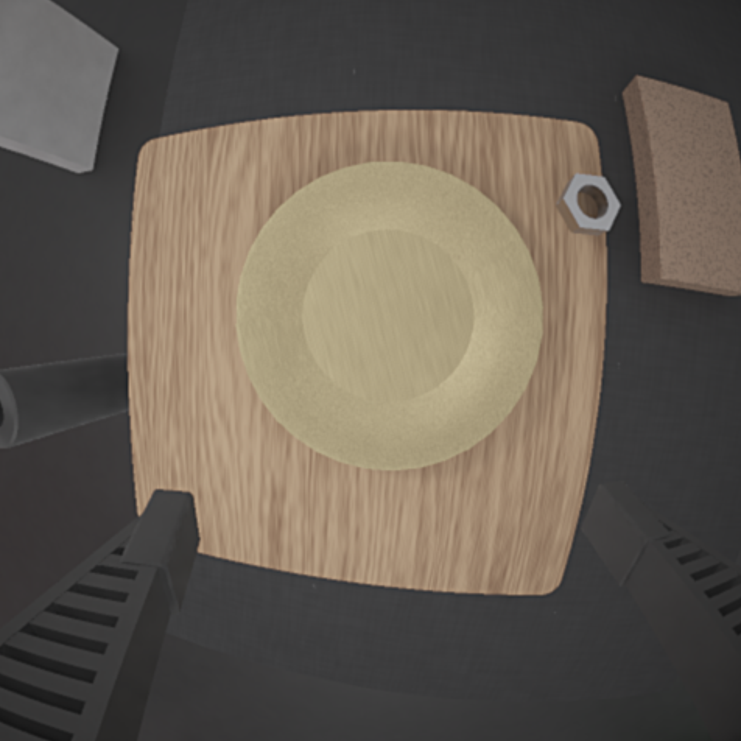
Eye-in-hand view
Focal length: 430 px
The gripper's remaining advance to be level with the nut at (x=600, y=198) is 19 centimetres.
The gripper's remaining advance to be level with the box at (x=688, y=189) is 16 centimetres.
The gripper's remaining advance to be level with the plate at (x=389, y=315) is 21 centimetres.
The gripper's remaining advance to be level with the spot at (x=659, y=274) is 15 centimetres.
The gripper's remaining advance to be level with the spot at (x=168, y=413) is 24 centimetres.
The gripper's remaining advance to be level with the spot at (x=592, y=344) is 18 centimetres.
